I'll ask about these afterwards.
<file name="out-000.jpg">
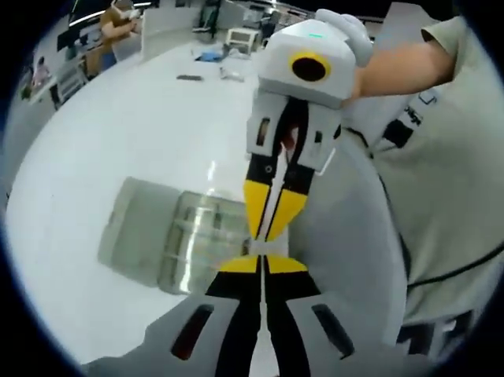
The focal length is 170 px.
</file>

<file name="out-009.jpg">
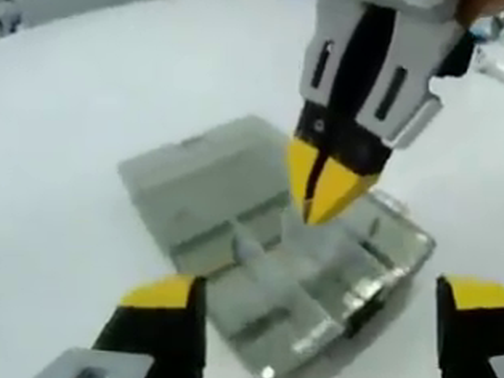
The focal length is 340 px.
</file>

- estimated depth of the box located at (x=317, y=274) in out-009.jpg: 27 cm
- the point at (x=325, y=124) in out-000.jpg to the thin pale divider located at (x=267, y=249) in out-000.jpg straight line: 23 cm
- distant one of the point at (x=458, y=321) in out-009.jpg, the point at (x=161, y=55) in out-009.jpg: the point at (x=161, y=55) in out-009.jpg
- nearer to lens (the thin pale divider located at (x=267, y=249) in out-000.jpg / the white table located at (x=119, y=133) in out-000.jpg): the thin pale divider
